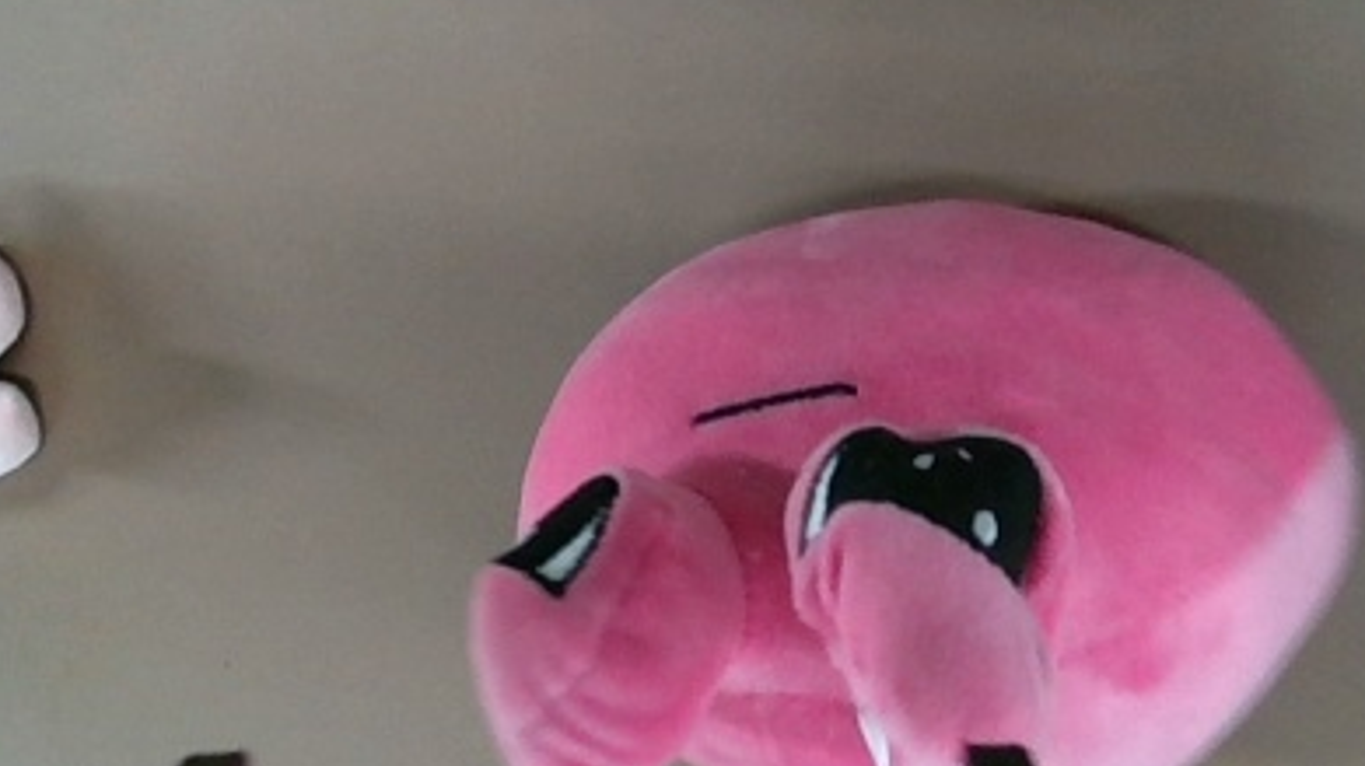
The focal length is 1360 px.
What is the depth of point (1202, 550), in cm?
25.1
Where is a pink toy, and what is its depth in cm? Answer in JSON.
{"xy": [911, 480], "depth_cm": 22.1}
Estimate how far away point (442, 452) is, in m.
0.47
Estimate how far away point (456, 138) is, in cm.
42.6
